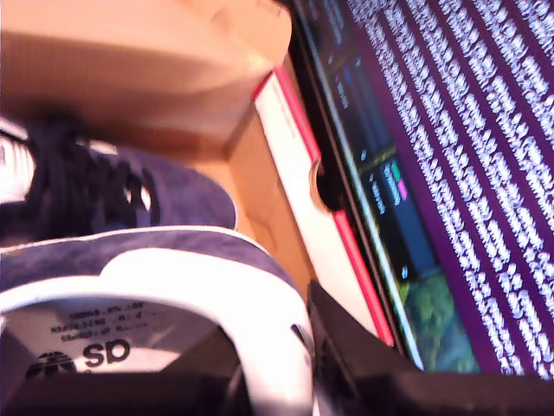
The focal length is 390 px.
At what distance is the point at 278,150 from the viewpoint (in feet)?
0.953

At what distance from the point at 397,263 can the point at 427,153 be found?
0.218 ft

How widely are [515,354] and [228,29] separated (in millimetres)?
272

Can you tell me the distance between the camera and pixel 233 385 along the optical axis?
0.076 metres

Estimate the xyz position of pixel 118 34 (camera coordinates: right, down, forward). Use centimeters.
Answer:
(-9.5, -10.1, 22.9)

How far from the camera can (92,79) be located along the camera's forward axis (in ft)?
0.788

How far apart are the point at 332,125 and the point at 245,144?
82mm

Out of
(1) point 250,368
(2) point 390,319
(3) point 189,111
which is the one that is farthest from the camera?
(3) point 189,111

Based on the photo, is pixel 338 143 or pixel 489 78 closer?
pixel 489 78

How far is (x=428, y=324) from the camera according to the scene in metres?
0.223

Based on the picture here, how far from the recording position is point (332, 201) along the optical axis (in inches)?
10.49

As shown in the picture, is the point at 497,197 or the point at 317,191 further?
the point at 317,191

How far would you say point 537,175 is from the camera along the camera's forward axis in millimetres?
183

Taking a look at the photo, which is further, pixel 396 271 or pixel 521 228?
pixel 396 271

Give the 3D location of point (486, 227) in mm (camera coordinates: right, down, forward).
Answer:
(103, 10, 199)

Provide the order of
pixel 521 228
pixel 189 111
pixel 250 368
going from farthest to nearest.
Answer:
pixel 189 111
pixel 521 228
pixel 250 368

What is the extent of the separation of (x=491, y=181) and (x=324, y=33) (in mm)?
169

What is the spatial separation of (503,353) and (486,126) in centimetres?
11.2

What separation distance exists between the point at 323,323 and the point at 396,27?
0.695 feet

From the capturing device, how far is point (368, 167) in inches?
10.08

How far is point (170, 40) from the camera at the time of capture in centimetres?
24.9

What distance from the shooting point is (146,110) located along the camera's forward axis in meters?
0.276

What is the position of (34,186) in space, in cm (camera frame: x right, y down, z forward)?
(-12.1, -1.0, 19.4)
